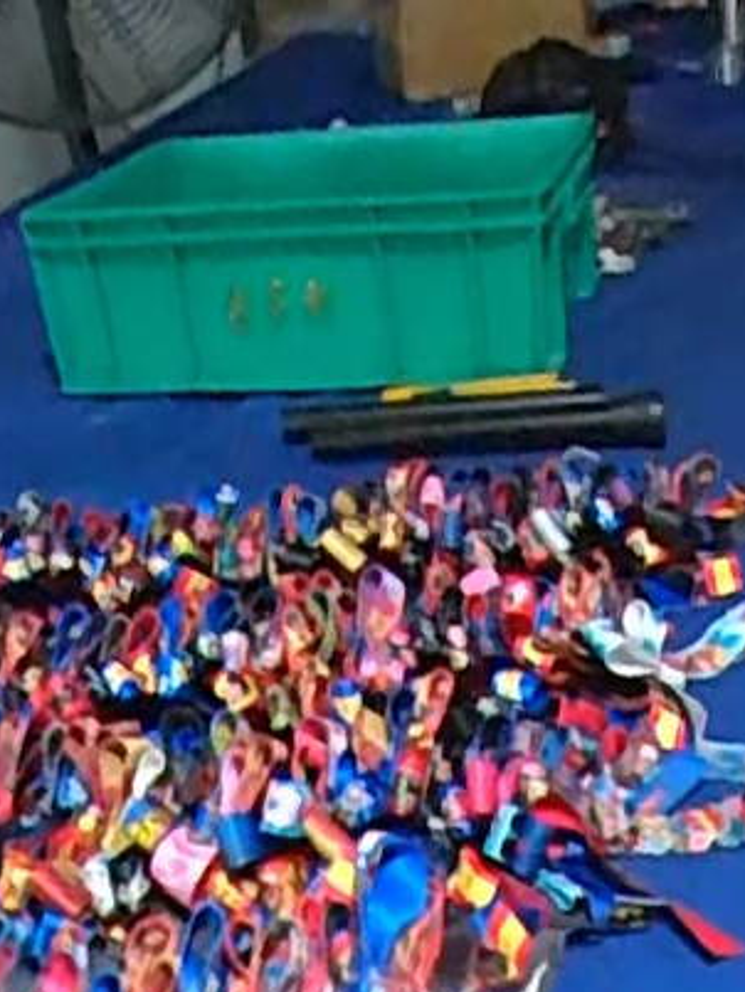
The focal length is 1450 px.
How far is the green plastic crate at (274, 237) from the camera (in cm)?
113.5
